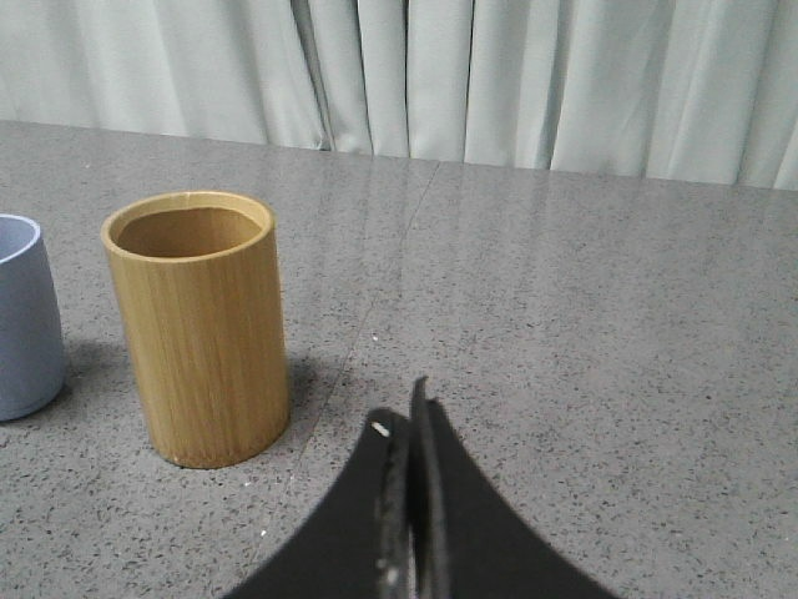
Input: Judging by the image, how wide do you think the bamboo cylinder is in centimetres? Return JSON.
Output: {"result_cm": 7.7}
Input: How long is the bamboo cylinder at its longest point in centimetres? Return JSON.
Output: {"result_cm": 15.0}
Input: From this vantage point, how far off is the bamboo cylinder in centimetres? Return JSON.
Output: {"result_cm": 27.6}
